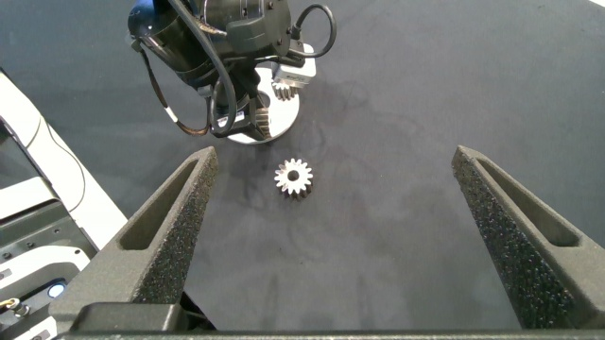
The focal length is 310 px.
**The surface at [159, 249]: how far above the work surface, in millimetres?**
327mm

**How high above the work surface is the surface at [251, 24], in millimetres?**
219mm

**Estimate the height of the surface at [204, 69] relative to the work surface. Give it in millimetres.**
177mm

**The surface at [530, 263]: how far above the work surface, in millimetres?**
318mm

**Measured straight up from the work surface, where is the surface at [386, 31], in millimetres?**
0mm

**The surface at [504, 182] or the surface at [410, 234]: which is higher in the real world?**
the surface at [504, 182]

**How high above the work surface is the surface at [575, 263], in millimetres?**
327mm

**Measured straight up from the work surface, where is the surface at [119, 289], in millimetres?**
334mm

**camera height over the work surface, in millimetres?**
404mm

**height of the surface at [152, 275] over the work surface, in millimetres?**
329mm

